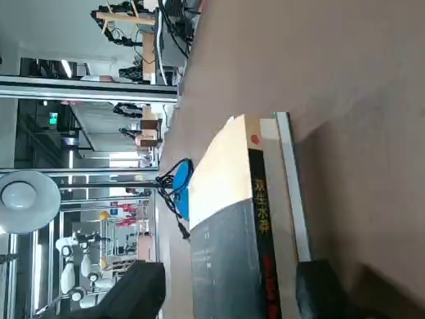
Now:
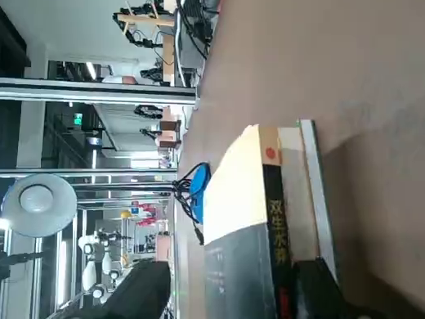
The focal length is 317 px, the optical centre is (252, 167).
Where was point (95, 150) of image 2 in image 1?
[71, 150]
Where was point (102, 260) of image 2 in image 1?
[81, 263]
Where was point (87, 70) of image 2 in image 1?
[62, 68]
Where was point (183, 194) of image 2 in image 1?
[166, 189]
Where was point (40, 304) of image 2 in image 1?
[15, 309]
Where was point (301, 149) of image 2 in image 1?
[278, 139]
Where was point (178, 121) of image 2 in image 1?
[159, 120]
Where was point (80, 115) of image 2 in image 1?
[55, 115]
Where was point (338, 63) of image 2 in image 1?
[309, 62]
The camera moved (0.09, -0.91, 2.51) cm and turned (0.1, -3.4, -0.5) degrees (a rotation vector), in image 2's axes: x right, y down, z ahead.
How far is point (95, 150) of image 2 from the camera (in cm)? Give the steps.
Same point in image 1: (71, 150)
Lens distortion: small
With the camera's turn undone = (71, 150) rotated by (-0.1, 3.4, 0.5) degrees = (95, 150)
Parallax in x = 95 - 95 = 0 px, too small to triangulate
Estimated depth ≈ 542.1 cm
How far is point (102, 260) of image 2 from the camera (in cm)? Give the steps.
Same point in image 1: (81, 263)
Lens distortion: small
With the camera's turn undone = (81, 263) rotated by (-0.1, 3.4, 0.5) degrees = (104, 259)
Parallax in x = 104 - 102 = 2 px, too small to triangulate
Estimated depth ≈ 337.4 cm
